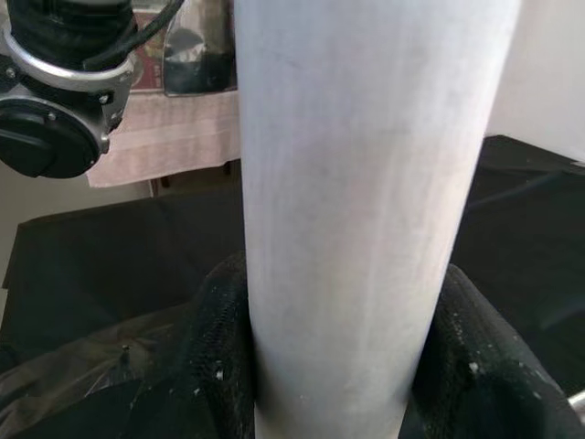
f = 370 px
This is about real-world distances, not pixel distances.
The vector from the spot at pixel (456, 383) to the spot at pixel (341, 286) has a length of 0.03 metres.
The distance from the camera to the spot at pixel (456, 383) is 0.06 metres.
The image puts the spot at pixel (228, 354) at a depth of 0.06 metres.
The camera sees the spot at pixel (397, 347) at a depth of 0.06 metres.
Looking through the camera, the spot at pixel (360, 320) is about 0.06 metres away.
The spot at pixel (429, 63) lies at roughly 0.05 metres from the camera.
